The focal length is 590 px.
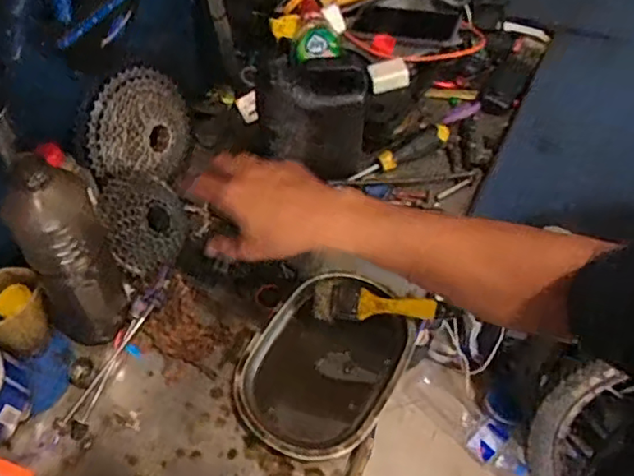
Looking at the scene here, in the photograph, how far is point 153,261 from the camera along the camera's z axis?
693 millimetres

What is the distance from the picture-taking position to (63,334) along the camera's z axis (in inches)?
25.96

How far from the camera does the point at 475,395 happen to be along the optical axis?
4.738ft

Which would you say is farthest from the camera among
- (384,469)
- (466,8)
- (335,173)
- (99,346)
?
(384,469)

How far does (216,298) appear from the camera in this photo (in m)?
0.704

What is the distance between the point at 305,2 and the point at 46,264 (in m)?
0.588

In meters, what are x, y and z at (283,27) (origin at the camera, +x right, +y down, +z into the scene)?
(-0.051, -0.316, 0.884)

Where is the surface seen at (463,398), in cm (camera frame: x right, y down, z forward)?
(35.1, 38.7, 147.6)

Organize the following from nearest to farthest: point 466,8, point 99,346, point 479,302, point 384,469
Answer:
point 479,302 < point 99,346 < point 466,8 < point 384,469

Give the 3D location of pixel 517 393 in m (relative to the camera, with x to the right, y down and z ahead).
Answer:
(0.455, 0.354, 1.404)

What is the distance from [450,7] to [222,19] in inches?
14.93

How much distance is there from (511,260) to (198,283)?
0.379 metres

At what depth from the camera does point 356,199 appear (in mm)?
506

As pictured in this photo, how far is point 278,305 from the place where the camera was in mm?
689

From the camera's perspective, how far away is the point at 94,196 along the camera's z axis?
0.657 meters

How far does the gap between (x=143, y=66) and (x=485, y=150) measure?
0.480 metres

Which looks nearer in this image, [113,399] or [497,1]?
[113,399]

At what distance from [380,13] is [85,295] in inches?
25.08

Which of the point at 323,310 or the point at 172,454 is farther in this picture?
the point at 323,310

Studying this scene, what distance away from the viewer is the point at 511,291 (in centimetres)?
48.5

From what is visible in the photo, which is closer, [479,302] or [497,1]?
[479,302]

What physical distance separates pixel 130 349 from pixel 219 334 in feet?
0.337

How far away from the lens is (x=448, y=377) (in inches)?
60.89
